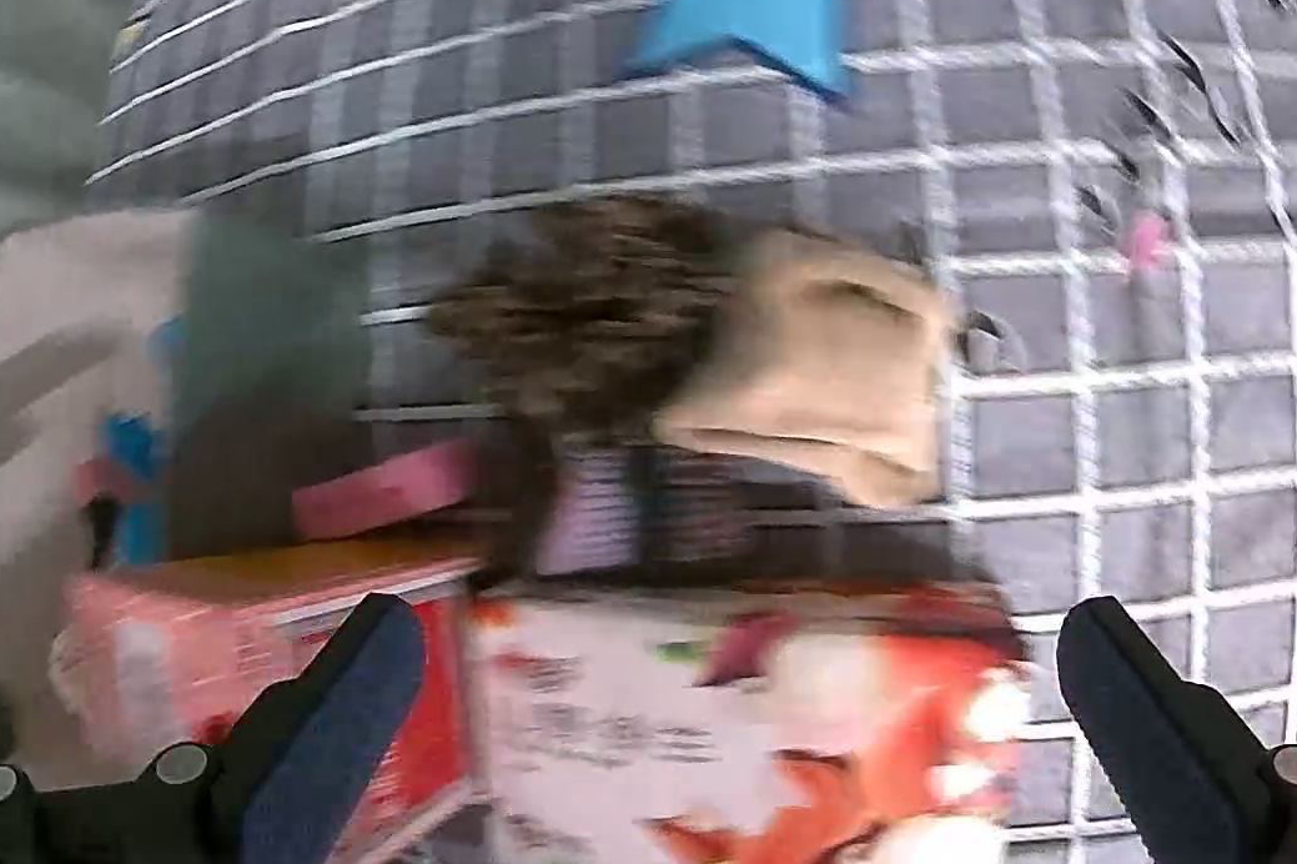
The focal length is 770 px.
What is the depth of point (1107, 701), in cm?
8.6
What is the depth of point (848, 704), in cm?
17.3
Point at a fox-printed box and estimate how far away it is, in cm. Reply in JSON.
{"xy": [783, 751], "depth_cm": 17.4}
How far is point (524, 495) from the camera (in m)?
0.20
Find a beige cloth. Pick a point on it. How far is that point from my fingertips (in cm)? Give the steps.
Where the fingertips would meet: at (747, 590), depth ≈ 12.9 cm
Beige cloth: at (818, 367), depth ≈ 18.8 cm
Ahead = object depth - fingertip depth = 18.8 - 12.9 = 5.9 cm
Right of the fingertips ≈ 1.8 cm
Down from the fingertips ≈ -3.9 cm
Total distance = √(ahead² + right² + down²) = √(5.9² + 1.8² + (-3.9)²) = 7.3 cm
